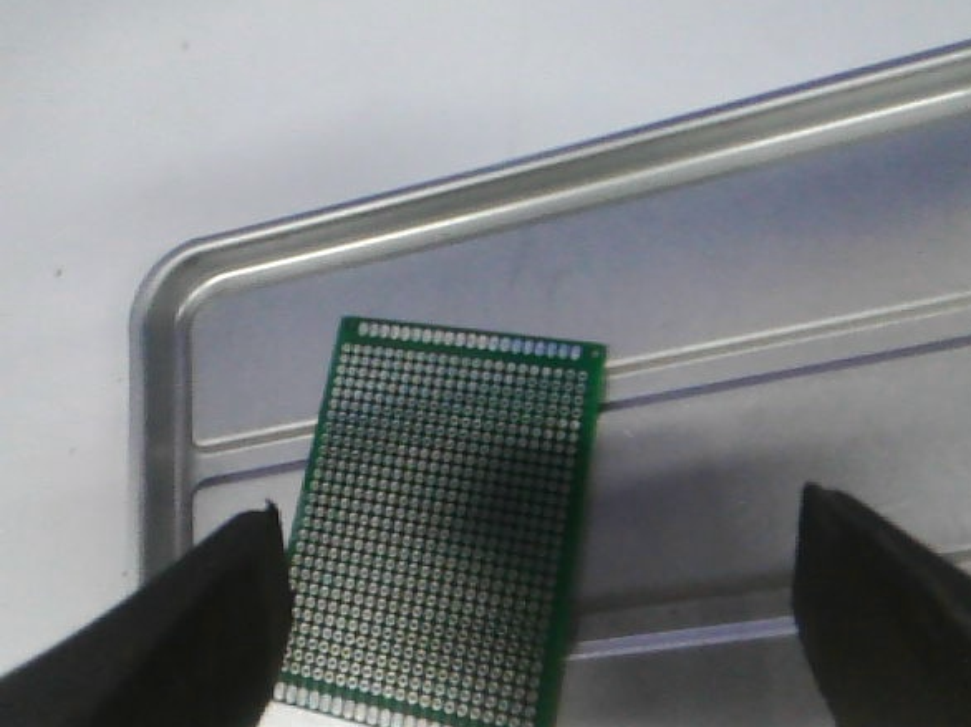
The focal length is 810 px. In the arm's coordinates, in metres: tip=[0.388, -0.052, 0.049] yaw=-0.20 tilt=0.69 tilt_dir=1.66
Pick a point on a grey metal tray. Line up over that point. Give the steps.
Grey metal tray: pixel (816, 267)
Where the gripper would land: (599, 568)
Error right in the picture ≈ 0.046 m
Error up in the picture ≈ 0.058 m
Picture right, in the arm's axes = (cos(yaw), sin(yaw)) = (cos(-0.20), sin(-0.20)) = (0.980, -0.199)
Picture up, in the arm's axes = (-sin(yaw), cos(yaw)) = (0.199, 0.980)
Move = error right × picture right + error up × picture up = 0.046 × (0.980, -0.199) + 0.058 × (0.199, 0.980) = (0.057, 0.048) m
New position = tip + move = (0.388, -0.052) + (0.057, 0.048) = (0.445, -0.004) m
Distance to move = √(0.057² + 0.048²) = 0.075 m
Lined up before the move (within 0.02 m)? 0.075 ≥ 0.02, so no
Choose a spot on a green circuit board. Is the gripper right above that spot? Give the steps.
Green circuit board: pixel (436, 535)
Where the gripper would land: (599, 568)
Error right in the picture ≈ -0.033 m
Error up in the picture ≈ 0.008 m
Picture right, in the arm's axes = (cos(yaw), sin(yaw)) = (cos(-0.20), sin(-0.20)) = (0.980, -0.199)
Picture up, in the arm's axes = (-sin(yaw), cos(yaw)) = (0.199, 0.980)
Move = error right × picture right + error up × picture up = -0.033 × (0.980, -0.199) + 0.008 × (0.199, 0.980) = (-0.031, 0.014) m
New position = tip + move = (0.388, -0.052) + (-0.031, 0.014) = (0.357, -0.038) m
Distance to move = √((-0.031)² + 0.014²) = 0.034 m
Lined up (within 0.02 m)? 0.034 ≥ 0.02, so no
